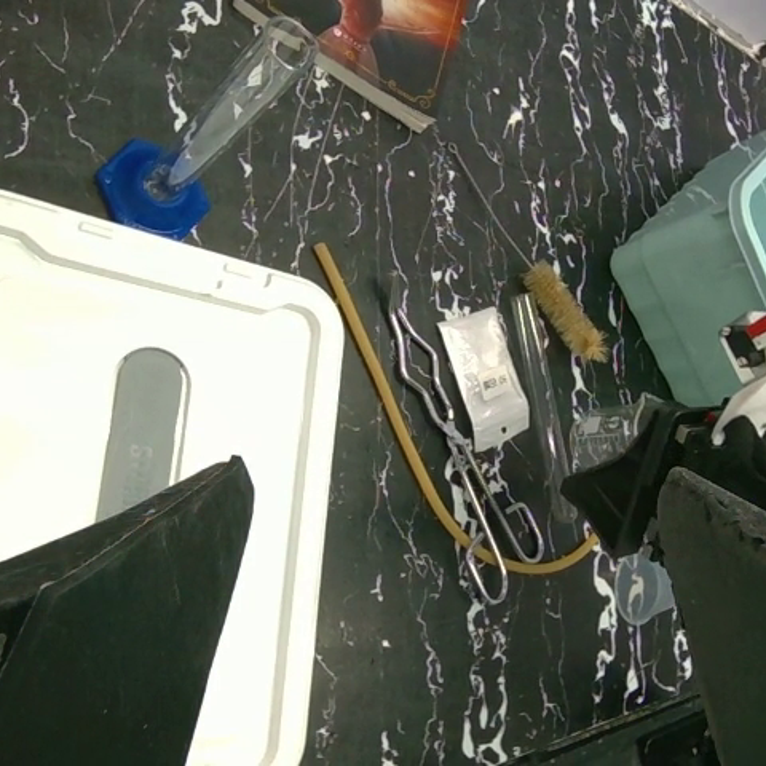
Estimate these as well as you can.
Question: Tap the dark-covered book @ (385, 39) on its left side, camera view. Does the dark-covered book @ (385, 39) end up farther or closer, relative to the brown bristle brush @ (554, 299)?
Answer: closer

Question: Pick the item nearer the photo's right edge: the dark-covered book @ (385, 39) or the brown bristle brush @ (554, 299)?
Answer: the brown bristle brush

